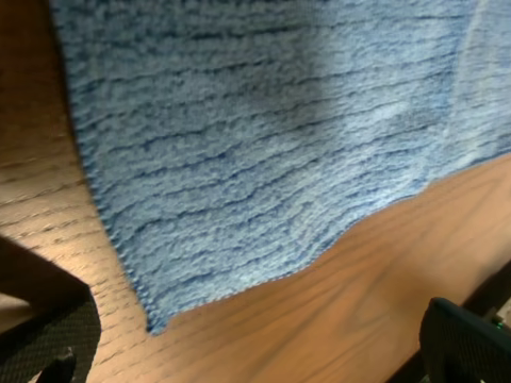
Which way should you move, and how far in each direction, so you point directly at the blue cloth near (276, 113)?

right by 0.3 inches, then up by 1.8 inches

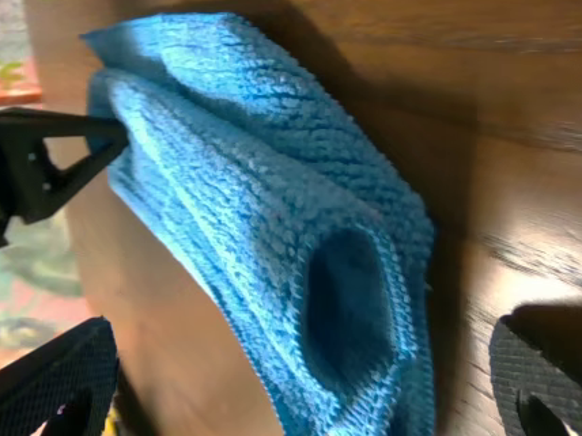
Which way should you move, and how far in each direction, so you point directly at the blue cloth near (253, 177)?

left by 0.4 inches, then up by 1.1 inches

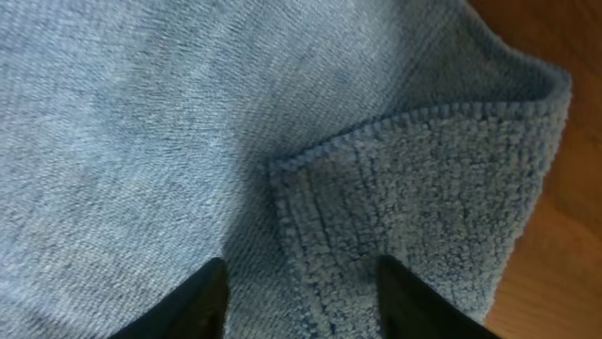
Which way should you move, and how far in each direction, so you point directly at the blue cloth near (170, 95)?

left by 1.4 inches, then up by 2.1 inches

